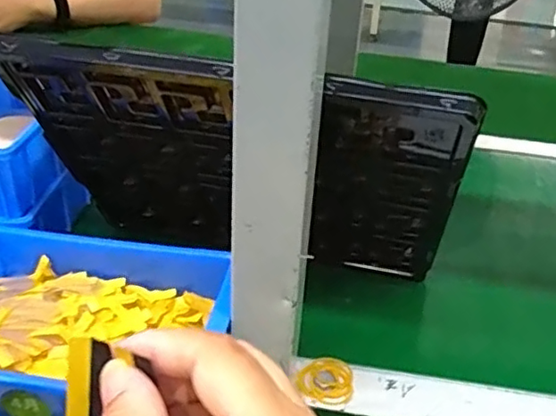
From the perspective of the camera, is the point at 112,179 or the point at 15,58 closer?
the point at 15,58

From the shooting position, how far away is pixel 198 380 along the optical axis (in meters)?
0.183

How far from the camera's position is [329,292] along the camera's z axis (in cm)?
50.3

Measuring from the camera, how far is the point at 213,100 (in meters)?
0.365

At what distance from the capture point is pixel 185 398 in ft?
0.703

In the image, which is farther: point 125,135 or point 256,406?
point 125,135

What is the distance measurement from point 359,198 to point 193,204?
0.141 meters

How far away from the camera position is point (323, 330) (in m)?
0.469

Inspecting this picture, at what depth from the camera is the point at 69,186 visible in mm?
549

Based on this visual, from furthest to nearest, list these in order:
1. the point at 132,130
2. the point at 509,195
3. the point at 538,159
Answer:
1. the point at 538,159
2. the point at 509,195
3. the point at 132,130

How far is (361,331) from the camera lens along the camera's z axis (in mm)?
491

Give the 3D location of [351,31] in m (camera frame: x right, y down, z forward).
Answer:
(0.089, -0.214, 0.719)

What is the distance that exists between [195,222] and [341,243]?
127 millimetres

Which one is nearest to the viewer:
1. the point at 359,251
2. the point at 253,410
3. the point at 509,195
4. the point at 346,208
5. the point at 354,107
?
the point at 253,410

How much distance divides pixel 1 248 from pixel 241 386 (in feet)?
1.083

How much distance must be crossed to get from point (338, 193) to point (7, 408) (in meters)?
0.252

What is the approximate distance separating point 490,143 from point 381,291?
0.337m

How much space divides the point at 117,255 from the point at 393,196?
204 millimetres

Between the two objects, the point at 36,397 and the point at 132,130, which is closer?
the point at 36,397

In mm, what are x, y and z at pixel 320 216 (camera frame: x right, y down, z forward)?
(35, 7, 478)

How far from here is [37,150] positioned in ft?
1.576

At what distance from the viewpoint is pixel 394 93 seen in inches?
12.63

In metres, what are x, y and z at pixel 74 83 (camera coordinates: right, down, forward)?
(-0.127, -0.079, 0.386)
